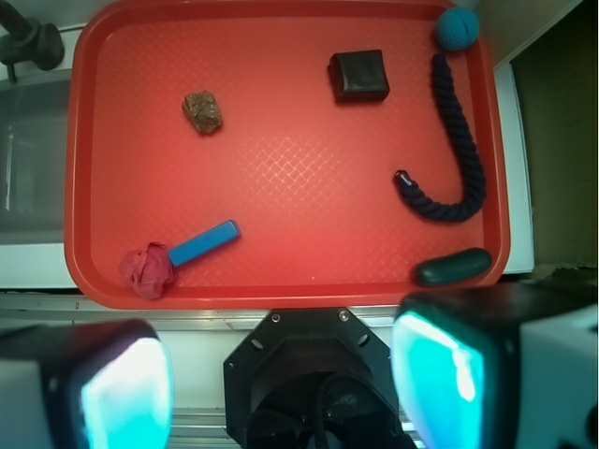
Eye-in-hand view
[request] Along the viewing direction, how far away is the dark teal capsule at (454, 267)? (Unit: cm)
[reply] 27.7 centimeters
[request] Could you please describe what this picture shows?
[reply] The picture shows a red tray seen from above, holding several small objects such as a dark block, a twisted dark rope, a blue ball and a blue stick beside a crumpled pink item, with parts of a robotic gripper at the bottom edge.
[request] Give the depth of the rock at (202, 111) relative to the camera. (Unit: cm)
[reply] 28.2 centimeters
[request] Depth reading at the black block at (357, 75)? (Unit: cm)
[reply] 28.0 centimeters
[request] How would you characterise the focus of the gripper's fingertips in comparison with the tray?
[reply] The fingertips are blurred and brightly lit, whereas the tray is reasonably sharp.
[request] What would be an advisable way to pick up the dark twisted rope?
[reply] Pinch it across its thickness.
